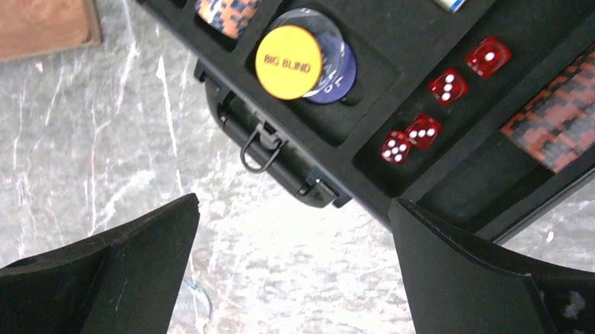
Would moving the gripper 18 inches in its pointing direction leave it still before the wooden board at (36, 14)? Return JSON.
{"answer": false}
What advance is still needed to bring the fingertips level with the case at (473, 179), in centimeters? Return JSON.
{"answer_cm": 5.4}
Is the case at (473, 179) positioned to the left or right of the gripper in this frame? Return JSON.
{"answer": "right"}
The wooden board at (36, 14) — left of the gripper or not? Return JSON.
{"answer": true}
